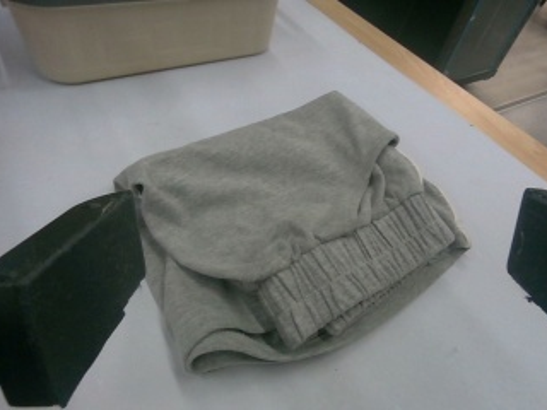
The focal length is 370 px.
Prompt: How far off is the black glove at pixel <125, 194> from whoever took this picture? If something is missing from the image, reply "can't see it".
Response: can't see it

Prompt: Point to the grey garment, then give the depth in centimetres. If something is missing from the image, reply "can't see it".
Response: <286, 224>, 23.9 centimetres

